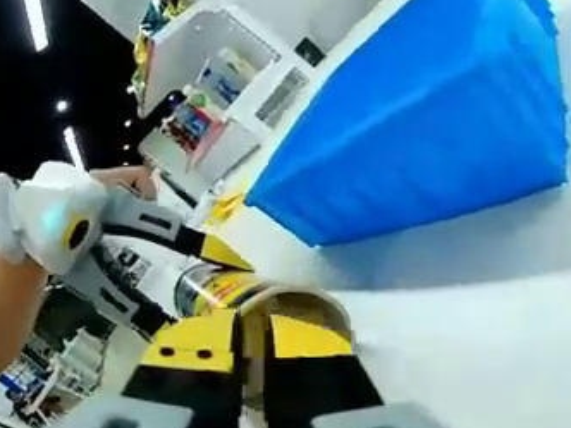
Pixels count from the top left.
(1) What's the as-the-crow-flies distance from point x=389, y=183 to point x=150, y=193 in cm?
Solution: 21 centimetres
(2) depth of point x=306, y=66
Give it in cm.
Solution: 130 centimetres
(3) Which one is deeper in the image, point x=470, y=272 or point x=389, y=183?
Solution: point x=389, y=183
(4) How far into the scene is point x=286, y=389, counting from the camera in cm?
Solution: 8 centimetres
(5) Guess how far point x=85, y=16 is from the lens. Give it in cm.
Solution: 280 centimetres
(6) Straight-line distance, point x=286, y=389 to point x=85, y=16 in cm?
Solution: 389 centimetres
